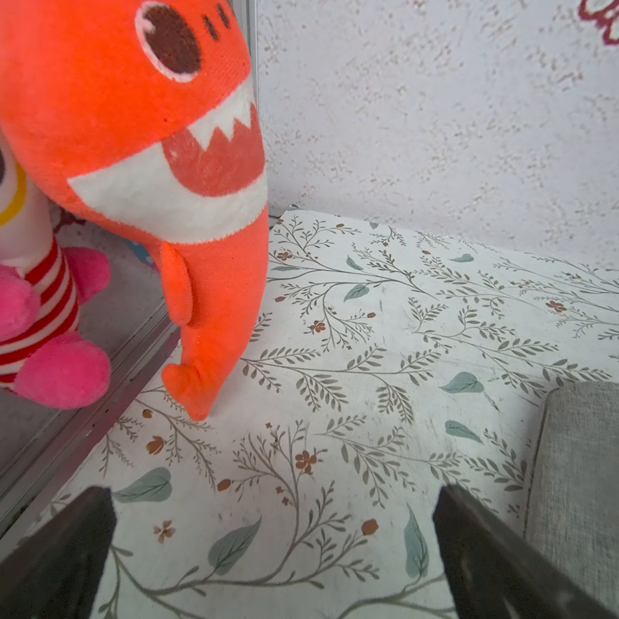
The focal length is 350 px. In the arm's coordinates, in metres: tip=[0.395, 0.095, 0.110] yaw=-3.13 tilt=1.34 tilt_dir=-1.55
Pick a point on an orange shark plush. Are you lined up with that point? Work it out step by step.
Orange shark plush: pixel (118, 82)
Spot straight below the gripper: (285, 602)
Offset right in the image ≈ -0.051 m
Offset up in the image ≈ 0.087 m
Image right, in the arm's axes = (cos(yaw), sin(yaw)) = (cos(-3.13), sin(-3.13)) = (-1.000, -0.012)
Image up, in the arm's axes = (-sin(yaw), cos(yaw)) = (0.012, -1.000)
Move = offset right × image right + offset up × image up = -0.051 × (-1.000, -0.012) + 0.087 × (0.012, -1.000) = (0.052, -0.086) m
Target = tip + move = (0.395, 0.095) + (0.052, -0.086) = (0.447, 0.009) m
Distance to move = √(0.052² + (-0.086)²) = 0.100 m
Lined up (within 0.02 m)? 0.100 ≥ 0.02, so no
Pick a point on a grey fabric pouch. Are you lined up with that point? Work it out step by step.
Grey fabric pouch: pixel (611, 519)
Spot straight below the gripper: (285, 602)
Offset right in the image ≈ 0.148 m
Offset up in the image ≈ 0.021 m
Image right, in the arm's axes = (cos(yaw), sin(yaw)) = (cos(-3.13), sin(-3.13)) = (-1.000, -0.012)
Image up, in the arm's axes = (-sin(yaw), cos(yaw)) = (0.012, -1.000)
Move = offset right × image right + offset up × image up = 0.148 × (-1.000, -0.012) + 0.021 × (0.012, -1.000) = (-0.148, -0.023) m
Target = tip + move = (0.395, 0.095) + (-0.148, -0.023) = (0.247, 0.072) m
Distance to move = √((-0.148)² + (-0.023)²) = 0.150 m
Lined up (within 0.02 m)? 0.150 ≥ 0.02, so no
